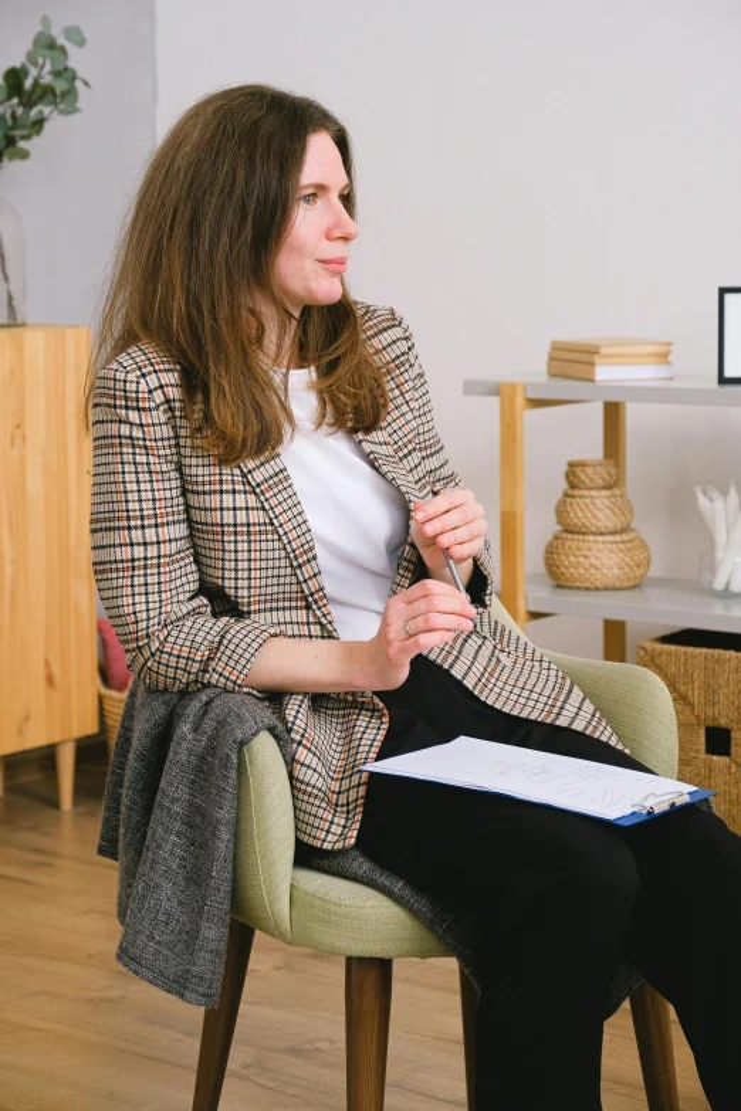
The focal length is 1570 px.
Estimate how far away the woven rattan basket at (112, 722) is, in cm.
332.0
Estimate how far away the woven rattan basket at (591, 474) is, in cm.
279.5
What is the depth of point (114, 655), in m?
3.41
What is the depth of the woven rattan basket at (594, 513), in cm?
278.9
